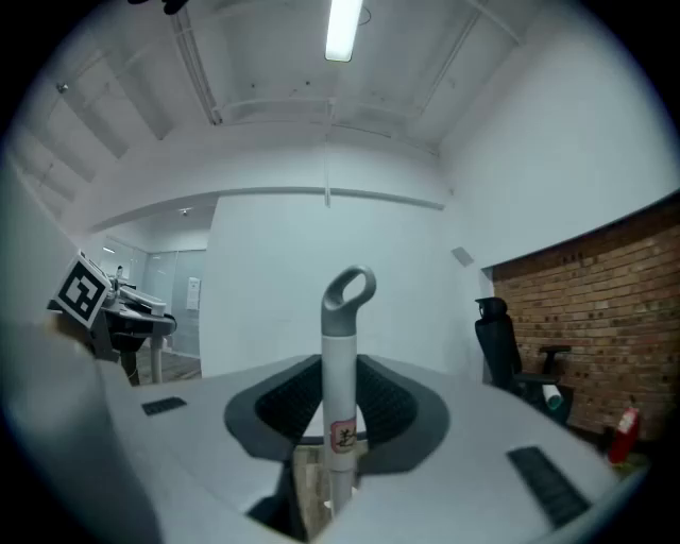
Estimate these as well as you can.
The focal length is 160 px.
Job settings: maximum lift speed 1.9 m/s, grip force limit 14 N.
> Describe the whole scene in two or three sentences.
A fisheye view shows a room with white walls, a white ceiling with a lit strip light, and a brick section on the right. In the middle foreground is an upright white pole with a grey looped end, in front of a pale surface with dark parts. A black office chair and a red fire extinguisher are on the right, and a desk and a black-and-white square marker are on the left.
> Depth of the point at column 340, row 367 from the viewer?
Roughly 0.09 meters.
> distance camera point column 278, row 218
Point column 278, row 218 sits about 1.25 meters away.
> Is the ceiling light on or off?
On
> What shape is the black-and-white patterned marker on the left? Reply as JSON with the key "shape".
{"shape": "square"}
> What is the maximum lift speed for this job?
1.9 m/s
